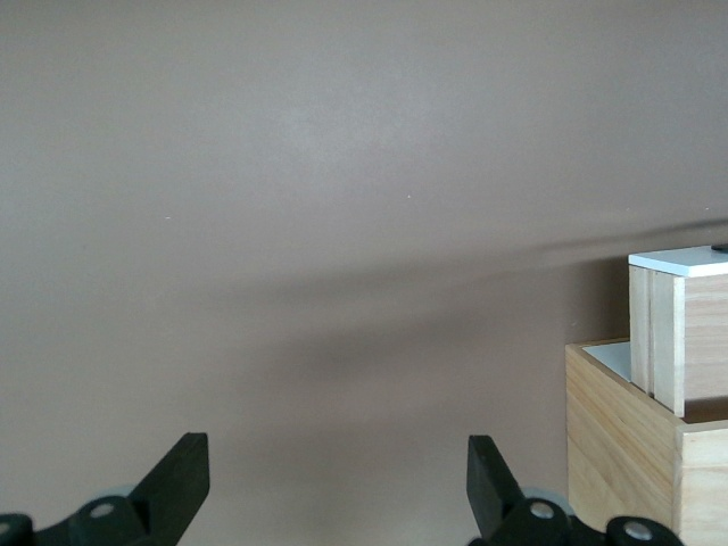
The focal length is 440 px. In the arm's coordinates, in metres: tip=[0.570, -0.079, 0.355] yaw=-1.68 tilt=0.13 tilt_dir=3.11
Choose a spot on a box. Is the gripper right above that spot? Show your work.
Box: at (645, 461)
Where the gripper would land: (355, 262)
Error right in the image ≈ 0.265 m
Error up in the image ≈ -0.160 m
Image right, in the arm's axes = (cos(yaw), sin(yaw)) = (cos(-1.68), sin(-1.68)) = (-0.109, -0.994)
Image up, in the arm's axes = (-sin(yaw), cos(yaw)) = (0.994, -0.109)
Move = error right × image right + error up × image up = 0.265 × (-0.109, -0.994) + (-0.160) × (0.994, -0.109) = (-0.188, -0.246) m
Target = tip + move = (0.570, -0.079) + (-0.188, -0.246) = (0.382, -0.325) m
Length of the move = √((-0.188)² + (-0.246)²) = 0.310 m
Lined up (within 0.02 m)? 0.310 ≥ 0.02, so no
